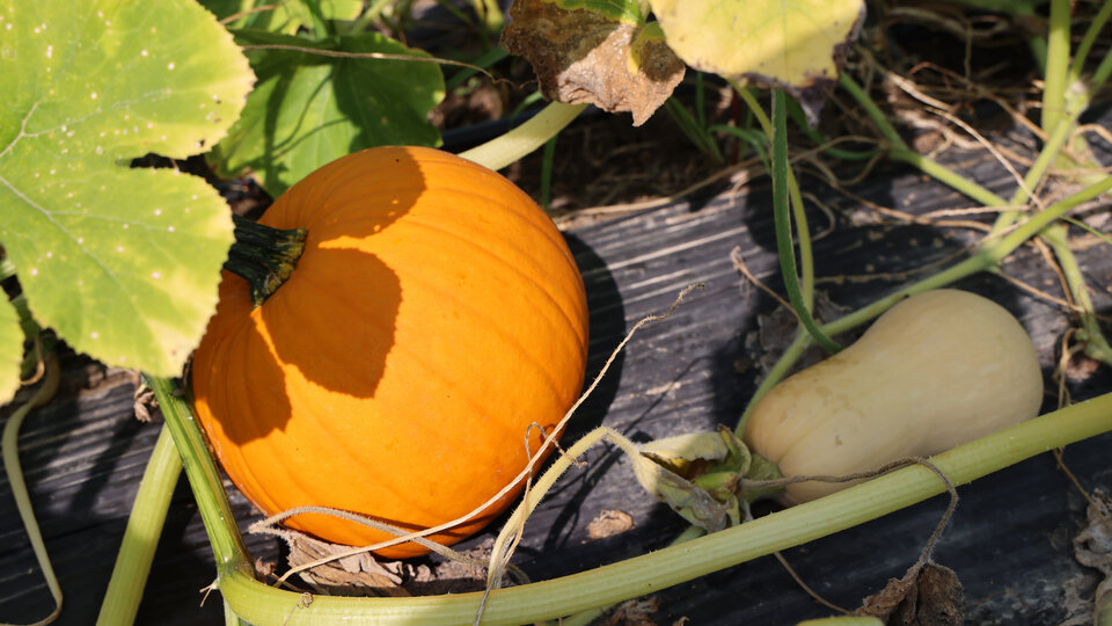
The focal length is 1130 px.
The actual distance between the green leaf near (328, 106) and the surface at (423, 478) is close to 326 mm.
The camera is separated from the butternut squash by 667 mm.
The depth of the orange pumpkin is 601 mm.
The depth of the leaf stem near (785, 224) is 652 mm.
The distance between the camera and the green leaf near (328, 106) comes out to 817 mm.
